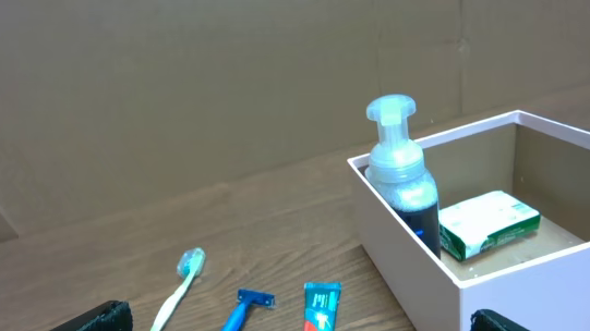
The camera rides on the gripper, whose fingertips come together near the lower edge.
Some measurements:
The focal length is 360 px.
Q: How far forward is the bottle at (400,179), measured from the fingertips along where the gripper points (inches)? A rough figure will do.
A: About 7 in along the axis.
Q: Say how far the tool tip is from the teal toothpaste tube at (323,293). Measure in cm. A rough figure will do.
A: The teal toothpaste tube at (323,293) is 24 cm away.
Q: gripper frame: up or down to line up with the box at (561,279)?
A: In gripper coordinates, pointing straight at the box at (561,279) requires the gripper to move down.
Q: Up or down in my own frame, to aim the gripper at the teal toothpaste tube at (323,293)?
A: For pointing at the teal toothpaste tube at (323,293), the required vertical shift in the end effector's frame is down.
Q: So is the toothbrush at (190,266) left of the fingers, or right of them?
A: Should be left.
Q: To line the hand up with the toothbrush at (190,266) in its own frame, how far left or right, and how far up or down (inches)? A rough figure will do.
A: The sideways and vertical offset from the gripper's axis to the toothbrush at (190,266) is 5 in left and 7 in down.
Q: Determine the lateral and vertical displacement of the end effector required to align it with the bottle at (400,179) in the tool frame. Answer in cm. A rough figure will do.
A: The in-plane displacement from the gripper axis to the bottle at (400,179) amounts to 8 cm right and 3 cm down.
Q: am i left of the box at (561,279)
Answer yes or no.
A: Yes
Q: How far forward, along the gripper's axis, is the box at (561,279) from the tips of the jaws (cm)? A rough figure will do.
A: It's 8 cm.
